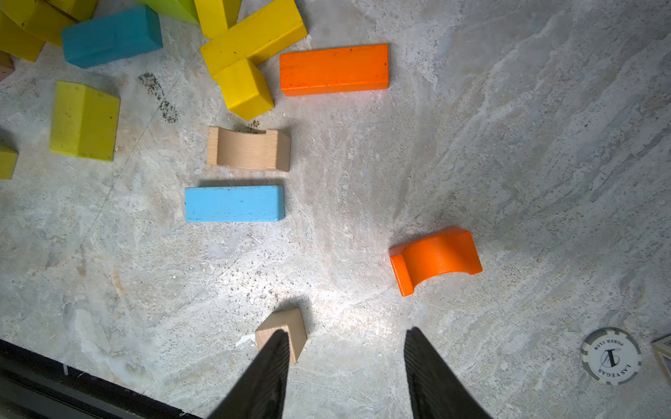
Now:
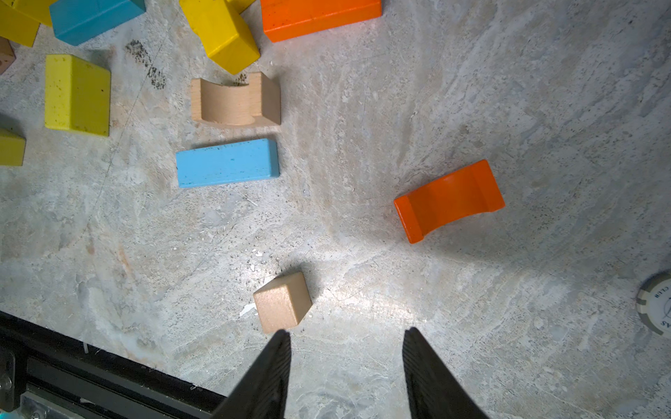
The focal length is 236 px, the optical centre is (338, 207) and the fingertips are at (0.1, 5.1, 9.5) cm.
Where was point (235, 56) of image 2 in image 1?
[252, 109]
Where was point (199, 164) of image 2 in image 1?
[208, 202]
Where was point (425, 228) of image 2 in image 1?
[415, 280]
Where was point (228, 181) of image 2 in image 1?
[235, 220]
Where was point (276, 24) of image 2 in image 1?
[293, 84]
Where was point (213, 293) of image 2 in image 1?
[210, 323]
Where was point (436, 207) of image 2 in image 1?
[424, 261]
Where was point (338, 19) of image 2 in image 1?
[349, 87]
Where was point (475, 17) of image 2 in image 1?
[466, 102]
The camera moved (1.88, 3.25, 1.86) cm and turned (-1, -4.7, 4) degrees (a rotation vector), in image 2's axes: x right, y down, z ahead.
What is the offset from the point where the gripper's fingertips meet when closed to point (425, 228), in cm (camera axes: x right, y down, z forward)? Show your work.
In image 1: (415, 280)
Lens distortion: small, but non-square pixels can throw off triangulation
Depth ~ 15.8 cm
Right of the camera = (x - centre x) * depth / focal length = (425 - 338) * 15.8 / 236 = 5.8 cm
Down from the camera = (y - centre y) * depth / focal length = (228 - 207) * 15.8 / 236 = 1.4 cm
Offset = (right, down, depth) - fingertips = (5.8, 1.4, 15.8) - (0.1, 5.1, 9.5) = (5.7, -3.7, 6.3) cm
Between the fingers? no
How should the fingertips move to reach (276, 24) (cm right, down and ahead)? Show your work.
In image 1: (293, 84)
Lens distortion: small
With the camera's turn undone = (293, 84) rotated by (1, 4.7, -4) degrees = (304, 83)
Shift in y = 83 - 24 = 59 px
Pixels from centre = 83 - 207 = -124 px
Depth = (focal length * move down - pixels from centre * move ahead) / shift = (236 * 3.25 - (-124) * 1.86) / 59 = (767 - (-230.64)) / 59 = 997.64 / 59 = 16.9 cm
Right of the camera ~ -4.5 cm
Down from the camera ~ -12.3 cm
Offset = (right, down, depth) - fingertips = (-4.5, -12.3, 16.9) - (0.1, 5.1, 9.5) = (-4.6, -17.4, 7.4) cm
Between the fingers? no
